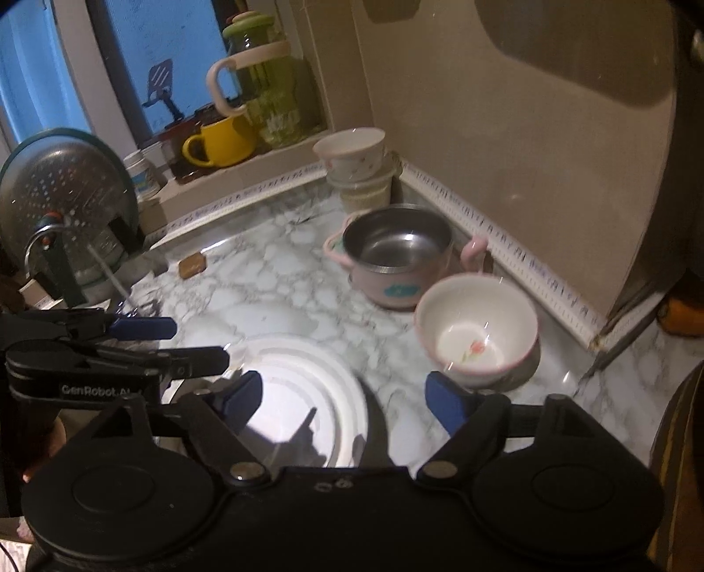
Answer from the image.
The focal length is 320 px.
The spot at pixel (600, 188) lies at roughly 18.6 centimetres from the camera.
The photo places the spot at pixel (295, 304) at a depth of 42.2 centimetres.
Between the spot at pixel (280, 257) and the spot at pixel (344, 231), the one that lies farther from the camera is the spot at pixel (280, 257).
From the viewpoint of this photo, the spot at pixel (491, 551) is 3.6 centimetres away.
